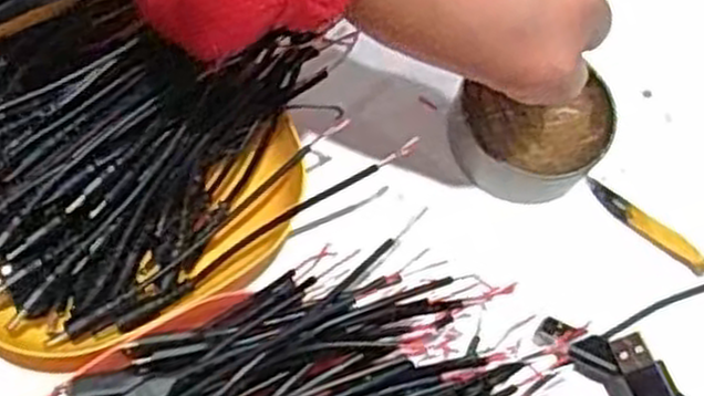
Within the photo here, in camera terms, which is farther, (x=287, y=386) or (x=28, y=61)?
(x=28, y=61)

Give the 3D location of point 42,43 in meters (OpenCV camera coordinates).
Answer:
(-0.124, -0.062, 0.348)

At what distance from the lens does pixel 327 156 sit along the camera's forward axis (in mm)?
375

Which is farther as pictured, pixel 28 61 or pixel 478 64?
pixel 28 61

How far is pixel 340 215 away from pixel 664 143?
0.15m

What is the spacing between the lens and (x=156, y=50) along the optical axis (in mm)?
343

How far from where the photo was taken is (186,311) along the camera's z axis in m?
0.31

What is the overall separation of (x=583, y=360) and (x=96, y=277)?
0.610 feet

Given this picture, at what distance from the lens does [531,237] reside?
37.6cm

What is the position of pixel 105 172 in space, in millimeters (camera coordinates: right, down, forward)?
(-92, -10, 326)

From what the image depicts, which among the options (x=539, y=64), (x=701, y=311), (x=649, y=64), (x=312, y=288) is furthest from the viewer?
(x=649, y=64)

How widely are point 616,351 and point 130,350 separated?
178 mm

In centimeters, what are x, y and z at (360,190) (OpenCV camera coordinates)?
(0.3, -0.3, 37.1)

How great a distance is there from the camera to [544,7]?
28.2 centimetres

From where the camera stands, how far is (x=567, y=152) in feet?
1.21

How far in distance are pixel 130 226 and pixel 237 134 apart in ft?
0.18

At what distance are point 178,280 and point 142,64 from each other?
8.5cm

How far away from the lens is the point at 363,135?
1.258 feet

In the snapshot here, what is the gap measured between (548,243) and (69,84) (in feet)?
0.67

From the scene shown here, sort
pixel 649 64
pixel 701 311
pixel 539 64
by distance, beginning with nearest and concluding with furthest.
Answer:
pixel 539 64 < pixel 701 311 < pixel 649 64

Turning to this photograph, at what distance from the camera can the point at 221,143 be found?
0.34 meters

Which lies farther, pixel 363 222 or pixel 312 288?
pixel 363 222

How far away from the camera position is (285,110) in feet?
1.14
